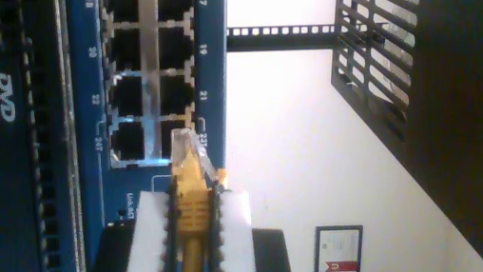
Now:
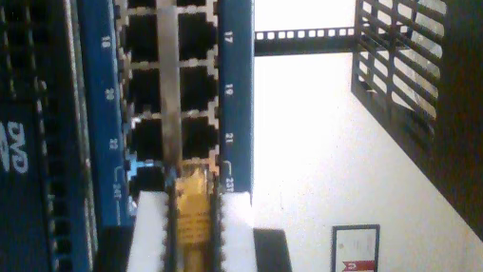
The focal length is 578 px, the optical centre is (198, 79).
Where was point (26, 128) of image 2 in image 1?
[13, 79]
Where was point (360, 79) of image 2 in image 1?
[340, 71]
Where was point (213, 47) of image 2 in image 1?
[189, 9]
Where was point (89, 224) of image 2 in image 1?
[72, 174]
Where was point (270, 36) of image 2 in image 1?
[254, 32]
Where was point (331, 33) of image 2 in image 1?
[313, 30]
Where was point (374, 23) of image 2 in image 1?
[353, 16]
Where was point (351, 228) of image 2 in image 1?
[334, 229]
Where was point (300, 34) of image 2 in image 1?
[283, 31]
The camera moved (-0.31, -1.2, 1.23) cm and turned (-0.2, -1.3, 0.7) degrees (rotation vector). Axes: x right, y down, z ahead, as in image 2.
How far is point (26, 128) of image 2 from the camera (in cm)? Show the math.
Match in image 1: (13, 79)
Lens distortion: small
Corrected for the turn = (13, 79) rotated by (0.2, 1.3, -0.7) degrees = (27, 79)
Disparity in y = 79 - 128 = -49 px
Pixels from centre = 79 - 79 = 0 px
Depth = (focal length · move down - pixels from centre · move ahead) / disparity = (578 · (-1.2) - 0 · 1.23) / (-49) = (-693.6 - 0) / (-49) = -693.6 / (-49) = 14.2 cm
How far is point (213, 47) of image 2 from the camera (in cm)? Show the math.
Match in image 1: (189, 9)
Lens distortion: small
Corrected for the turn = (189, 9) rotated by (0.2, 1.3, -0.7) degrees = (201, 7)
Disparity in y = 7 - 47 = -40 px
Pixels from centre = 7 - 79 = -72 px
Depth = (focal length · move down - pixels from centre · move ahead) / disparity = (578 · (-1.2) - (-72) · 1.23) / (-40) = (-693.6 - (-88.56)) / (-40) = -605.04 / (-40) = 15.1 cm
